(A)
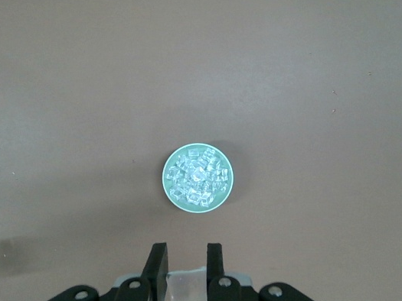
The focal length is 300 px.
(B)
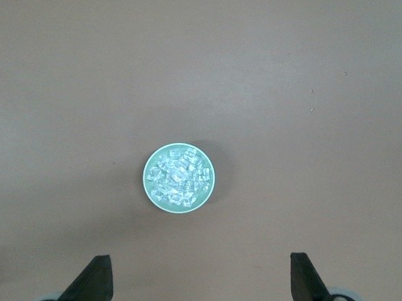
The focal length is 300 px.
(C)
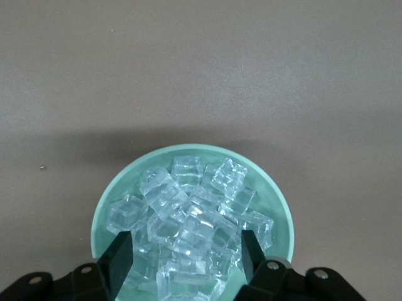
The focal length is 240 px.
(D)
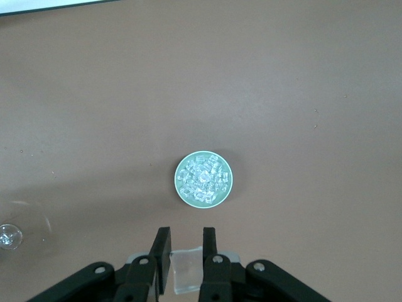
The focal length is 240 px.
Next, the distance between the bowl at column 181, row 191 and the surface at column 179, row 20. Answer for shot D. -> The straight-line distance between the bowl at column 181, row 191 and the surface at column 179, row 20 is 407 mm.
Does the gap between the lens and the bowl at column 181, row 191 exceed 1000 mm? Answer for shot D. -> no
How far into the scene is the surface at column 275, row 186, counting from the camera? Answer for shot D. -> The camera sees the surface at column 275, row 186 at a depth of 613 mm.
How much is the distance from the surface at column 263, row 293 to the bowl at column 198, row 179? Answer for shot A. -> The vector from the surface at column 263, row 293 to the bowl at column 198, row 179 has a length of 466 mm.
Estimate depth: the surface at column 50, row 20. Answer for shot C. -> As far as I can tell, the surface at column 50, row 20 is 189 mm from the camera.
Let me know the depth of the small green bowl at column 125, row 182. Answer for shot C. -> Looking through the camera, the small green bowl at column 125, row 182 is about 161 mm away.
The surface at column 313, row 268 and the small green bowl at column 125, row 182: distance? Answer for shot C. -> Going straight from the surface at column 313, row 268 to the small green bowl at column 125, row 182 covers 118 mm.
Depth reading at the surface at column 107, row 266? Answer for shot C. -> The depth of the surface at column 107, row 266 is 116 mm.
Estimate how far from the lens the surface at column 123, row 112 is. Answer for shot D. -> Relative to the camera, the surface at column 123, row 112 sits at a depth of 598 mm.
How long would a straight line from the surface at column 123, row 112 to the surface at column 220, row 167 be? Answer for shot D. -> distance from the surface at column 123, row 112 to the surface at column 220, row 167 is roughly 274 mm
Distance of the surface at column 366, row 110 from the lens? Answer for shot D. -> In camera coordinates, the surface at column 366, row 110 has a depth of 596 mm.
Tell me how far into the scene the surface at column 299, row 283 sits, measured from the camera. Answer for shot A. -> The distance between the lens and the surface at column 299, row 283 is 635 mm.
